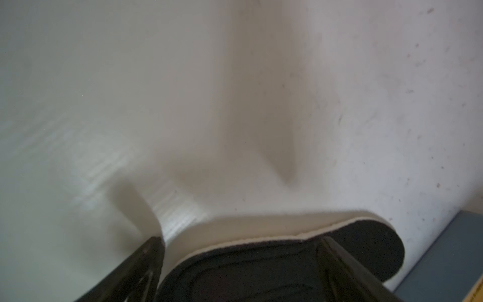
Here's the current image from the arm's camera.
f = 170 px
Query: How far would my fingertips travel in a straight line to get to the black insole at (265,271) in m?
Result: 0.049 m
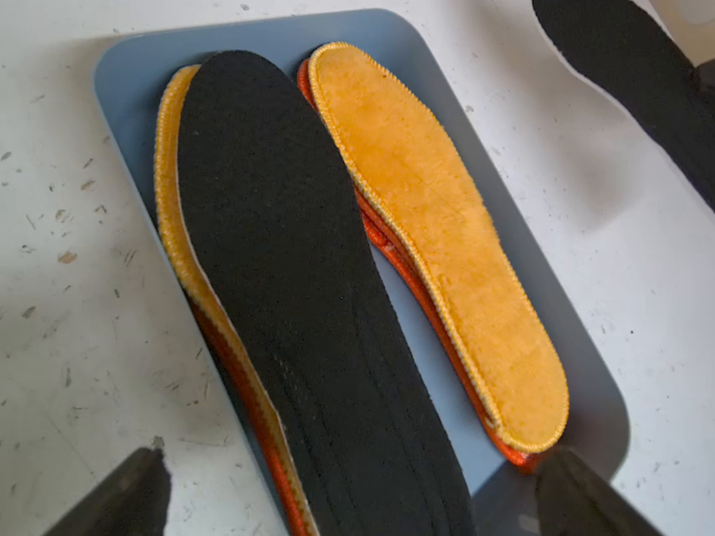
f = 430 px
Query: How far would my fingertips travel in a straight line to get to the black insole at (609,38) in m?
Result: 0.325 m
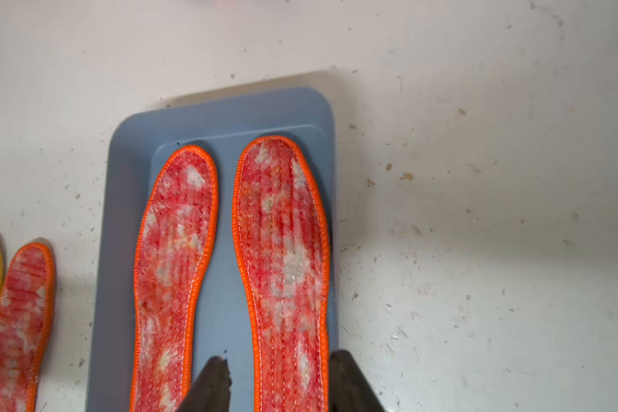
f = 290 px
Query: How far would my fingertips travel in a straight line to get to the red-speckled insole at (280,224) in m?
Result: 0.126 m
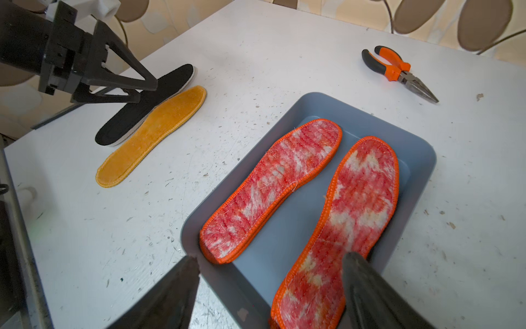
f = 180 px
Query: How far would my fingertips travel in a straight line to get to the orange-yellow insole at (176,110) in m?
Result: 0.349 m
